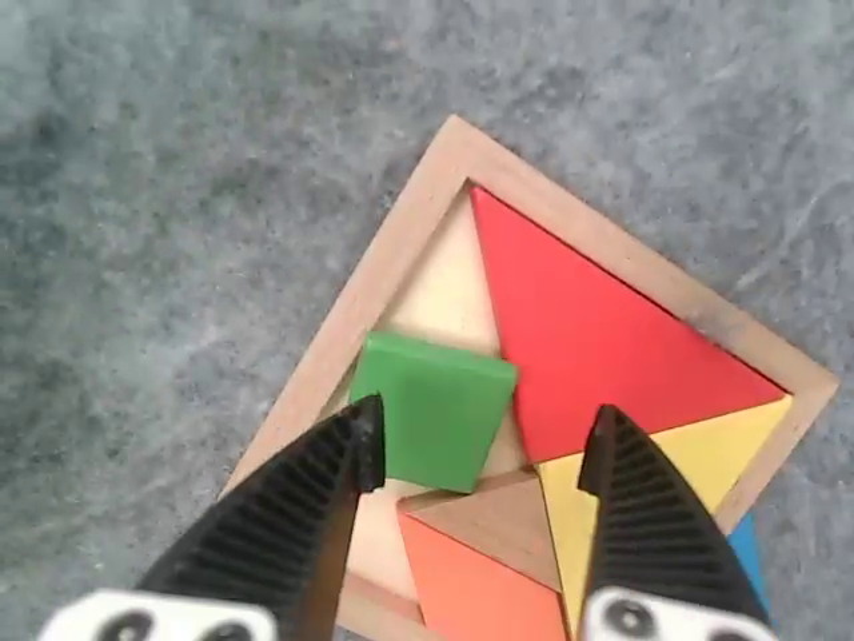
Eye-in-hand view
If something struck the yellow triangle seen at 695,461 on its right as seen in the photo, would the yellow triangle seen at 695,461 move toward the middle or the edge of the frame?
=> The middle
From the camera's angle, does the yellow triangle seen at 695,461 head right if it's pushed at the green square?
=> No
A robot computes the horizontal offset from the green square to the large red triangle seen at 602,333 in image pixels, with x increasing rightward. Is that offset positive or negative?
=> Positive
